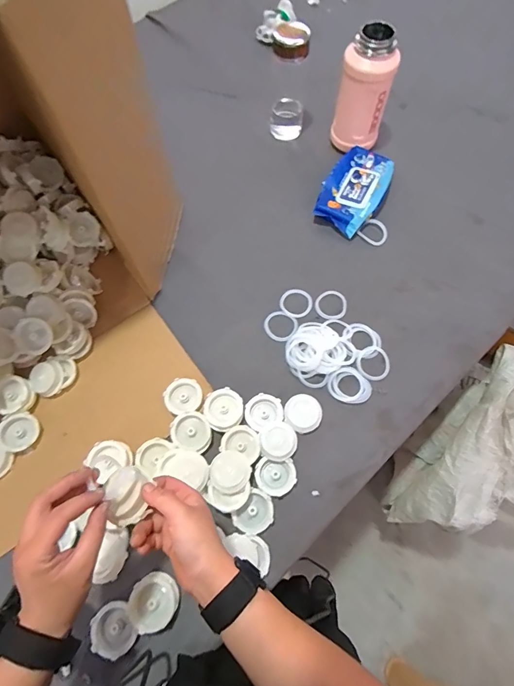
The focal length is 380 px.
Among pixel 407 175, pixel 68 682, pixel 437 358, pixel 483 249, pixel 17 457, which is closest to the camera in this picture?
pixel 68 682

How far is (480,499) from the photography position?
0.769m

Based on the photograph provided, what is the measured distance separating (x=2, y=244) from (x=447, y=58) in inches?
44.90

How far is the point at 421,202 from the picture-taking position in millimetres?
797

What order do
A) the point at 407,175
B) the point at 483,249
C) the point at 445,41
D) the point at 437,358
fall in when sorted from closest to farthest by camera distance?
the point at 437,358 < the point at 483,249 < the point at 407,175 < the point at 445,41

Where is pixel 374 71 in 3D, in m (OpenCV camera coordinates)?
(0.213, -0.491, 0.694)

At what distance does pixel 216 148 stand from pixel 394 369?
1.962ft

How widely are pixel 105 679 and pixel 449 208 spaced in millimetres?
970

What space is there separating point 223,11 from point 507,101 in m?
0.794

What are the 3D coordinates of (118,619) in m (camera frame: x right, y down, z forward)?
(-0.184, 0.367, 0.509)

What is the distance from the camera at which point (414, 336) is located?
67.0 centimetres

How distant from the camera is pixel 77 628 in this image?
497mm

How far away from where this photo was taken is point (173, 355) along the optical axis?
671 millimetres

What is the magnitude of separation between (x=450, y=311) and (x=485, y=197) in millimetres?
313

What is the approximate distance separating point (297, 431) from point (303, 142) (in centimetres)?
65.8

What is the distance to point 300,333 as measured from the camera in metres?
0.658

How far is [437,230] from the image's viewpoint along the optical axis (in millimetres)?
760

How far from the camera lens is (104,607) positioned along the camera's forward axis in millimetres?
505

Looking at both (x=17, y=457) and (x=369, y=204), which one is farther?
(x=369, y=204)

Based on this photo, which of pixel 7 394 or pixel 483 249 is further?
pixel 483 249

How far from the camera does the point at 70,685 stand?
0.482 metres

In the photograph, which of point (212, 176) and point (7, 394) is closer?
point (7, 394)

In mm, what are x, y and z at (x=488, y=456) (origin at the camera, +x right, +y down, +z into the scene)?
(462, 227, 767)
